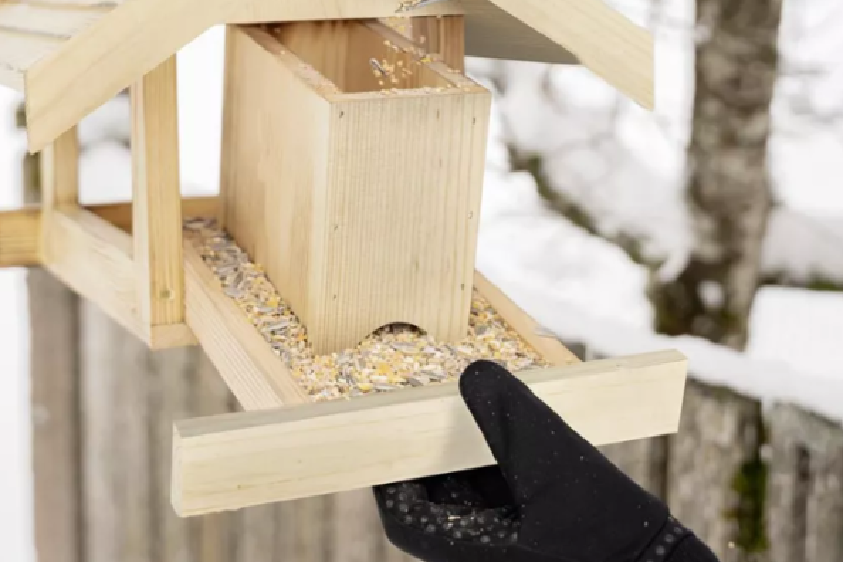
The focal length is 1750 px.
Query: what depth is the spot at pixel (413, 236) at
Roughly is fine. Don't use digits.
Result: eighty-five centimetres
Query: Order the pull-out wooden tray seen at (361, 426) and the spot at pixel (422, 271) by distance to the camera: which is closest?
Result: the pull-out wooden tray seen at (361, 426)
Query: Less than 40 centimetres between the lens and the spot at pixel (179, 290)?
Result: no
